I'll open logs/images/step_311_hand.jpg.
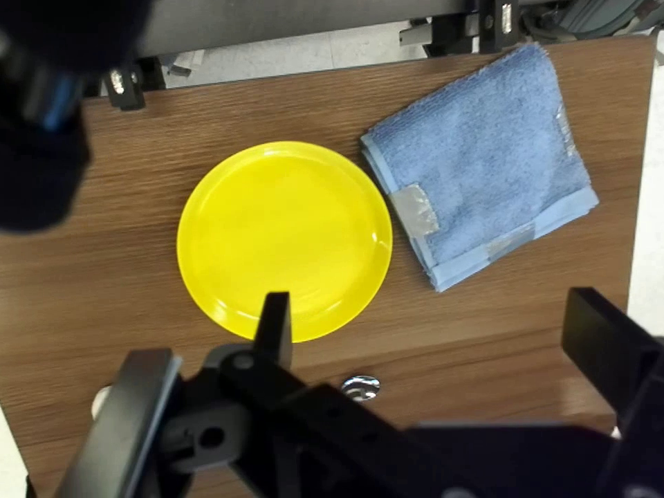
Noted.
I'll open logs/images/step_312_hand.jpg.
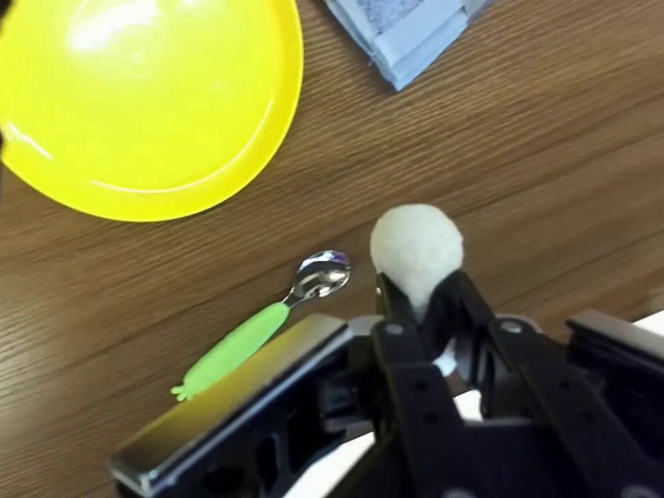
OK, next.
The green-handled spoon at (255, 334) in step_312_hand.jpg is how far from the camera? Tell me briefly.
About 351 millimetres from the camera.
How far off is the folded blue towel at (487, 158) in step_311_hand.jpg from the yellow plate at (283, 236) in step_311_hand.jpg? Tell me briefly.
Roughly 188 millimetres.
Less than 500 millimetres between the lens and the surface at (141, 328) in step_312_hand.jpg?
Yes.
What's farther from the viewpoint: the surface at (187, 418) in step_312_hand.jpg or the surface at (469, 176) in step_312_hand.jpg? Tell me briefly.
The surface at (469, 176) in step_312_hand.jpg sits farther back.
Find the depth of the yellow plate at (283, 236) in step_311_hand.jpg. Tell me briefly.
About 446 millimetres from the camera.
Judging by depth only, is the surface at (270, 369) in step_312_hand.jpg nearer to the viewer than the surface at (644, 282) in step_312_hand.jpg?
Yes.
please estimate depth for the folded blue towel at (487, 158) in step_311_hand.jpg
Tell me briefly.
I'd say 428 millimetres.
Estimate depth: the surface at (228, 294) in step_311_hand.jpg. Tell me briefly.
Around 455 millimetres.
